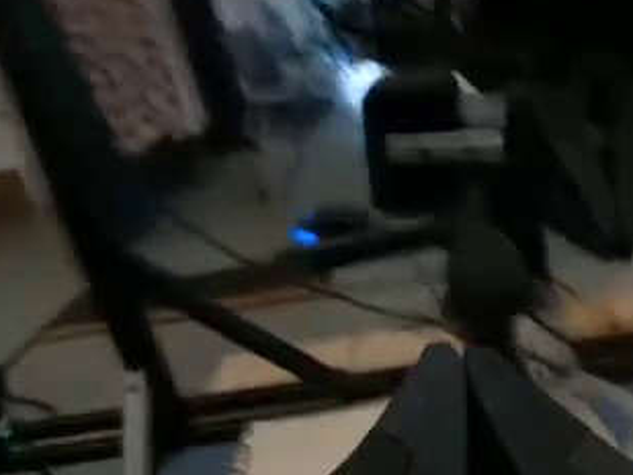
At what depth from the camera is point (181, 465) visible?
0.710m

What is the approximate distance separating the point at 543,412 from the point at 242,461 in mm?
614

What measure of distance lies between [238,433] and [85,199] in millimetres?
291

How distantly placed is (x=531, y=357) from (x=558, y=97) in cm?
46.6

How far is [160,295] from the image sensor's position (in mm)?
684

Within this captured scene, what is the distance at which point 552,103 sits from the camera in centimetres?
24.3

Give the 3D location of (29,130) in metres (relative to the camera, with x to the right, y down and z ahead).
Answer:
(-0.255, -0.096, 0.632)

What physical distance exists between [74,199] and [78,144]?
0.170 feet

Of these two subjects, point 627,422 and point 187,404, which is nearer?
point 627,422

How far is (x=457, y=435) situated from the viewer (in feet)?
0.244

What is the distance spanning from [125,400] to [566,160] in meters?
0.593

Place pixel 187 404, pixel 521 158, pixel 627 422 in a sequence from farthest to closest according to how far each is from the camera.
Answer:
pixel 187 404
pixel 627 422
pixel 521 158

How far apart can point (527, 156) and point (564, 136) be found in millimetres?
19

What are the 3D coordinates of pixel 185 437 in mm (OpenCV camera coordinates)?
(-142, 220, 744)

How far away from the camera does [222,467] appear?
0.689 metres

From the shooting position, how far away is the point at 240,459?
0.656 m

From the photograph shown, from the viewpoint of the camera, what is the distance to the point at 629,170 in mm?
224

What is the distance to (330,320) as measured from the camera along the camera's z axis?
0.915 meters

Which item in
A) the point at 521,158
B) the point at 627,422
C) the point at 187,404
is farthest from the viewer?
the point at 187,404

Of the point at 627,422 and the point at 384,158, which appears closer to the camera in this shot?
the point at 384,158

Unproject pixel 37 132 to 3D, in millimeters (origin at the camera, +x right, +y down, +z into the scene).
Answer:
(-248, -94, 632)

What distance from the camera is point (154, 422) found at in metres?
0.730
